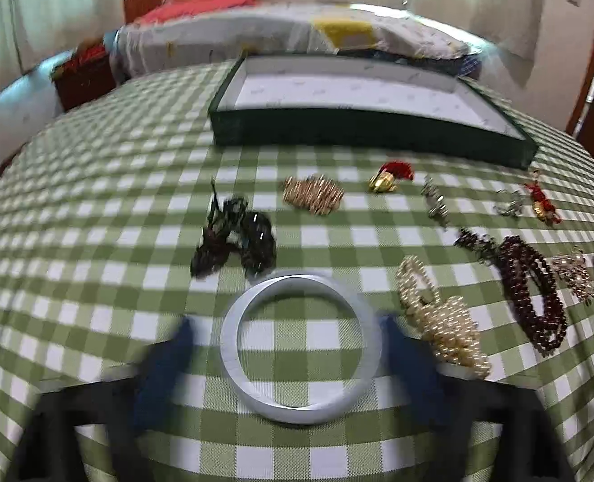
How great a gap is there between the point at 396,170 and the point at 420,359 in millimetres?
147

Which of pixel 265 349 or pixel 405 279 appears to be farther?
pixel 405 279

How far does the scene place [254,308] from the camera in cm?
12.6

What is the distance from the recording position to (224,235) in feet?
0.463

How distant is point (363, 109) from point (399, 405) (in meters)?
0.192

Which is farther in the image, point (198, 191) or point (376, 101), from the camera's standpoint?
point (376, 101)

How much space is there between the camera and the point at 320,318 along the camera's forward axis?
0.405 ft

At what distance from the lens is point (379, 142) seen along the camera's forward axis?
0.695 ft

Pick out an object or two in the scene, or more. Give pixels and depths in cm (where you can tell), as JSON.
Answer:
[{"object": "pale jade bangle", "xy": [300, 348]}, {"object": "empty green tray", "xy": [365, 127], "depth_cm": 20.0}, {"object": "gold brooch", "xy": [313, 196], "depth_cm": 17.1}, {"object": "pearl bracelet", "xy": [443, 321]}, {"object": "dark bead bracelet", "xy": [533, 294]}, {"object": "black ornament", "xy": [235, 240], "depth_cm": 14.2}]

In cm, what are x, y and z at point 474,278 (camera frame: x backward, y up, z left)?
(-13.7, -2.2, -10.4)

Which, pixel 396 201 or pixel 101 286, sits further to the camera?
pixel 396 201

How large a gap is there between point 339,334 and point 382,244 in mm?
61

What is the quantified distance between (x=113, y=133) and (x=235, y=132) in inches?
6.98

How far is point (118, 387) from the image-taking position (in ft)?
0.197

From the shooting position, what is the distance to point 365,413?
0.095m

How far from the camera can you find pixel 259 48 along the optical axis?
60.1 cm

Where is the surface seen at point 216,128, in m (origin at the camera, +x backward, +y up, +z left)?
(-0.197, 0.088, 0.063)

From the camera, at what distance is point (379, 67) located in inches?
13.03
